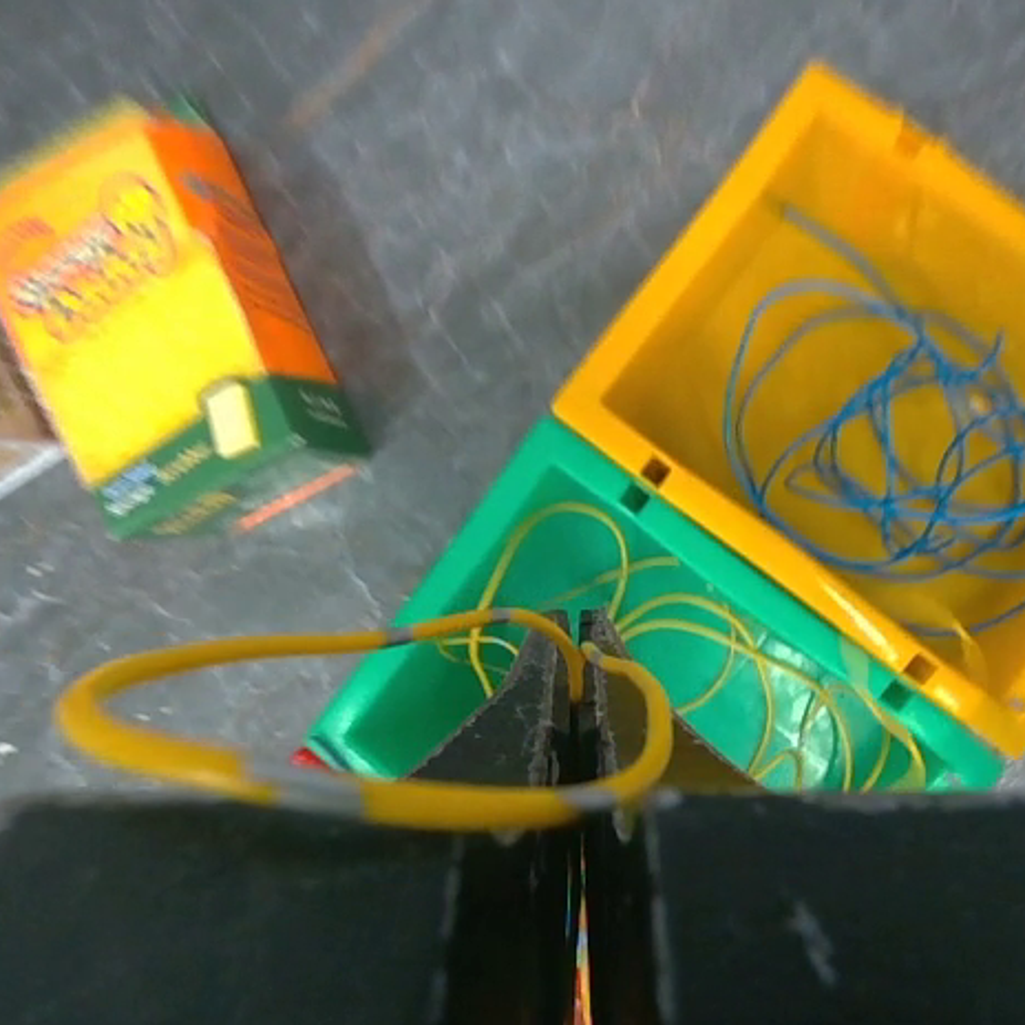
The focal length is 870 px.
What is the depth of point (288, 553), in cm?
33.6
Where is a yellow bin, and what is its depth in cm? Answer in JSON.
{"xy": [955, 244], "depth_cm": 24.2}
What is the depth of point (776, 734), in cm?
30.8
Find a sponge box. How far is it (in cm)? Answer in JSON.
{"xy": [184, 385], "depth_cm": 26.7}
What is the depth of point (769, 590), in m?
0.237
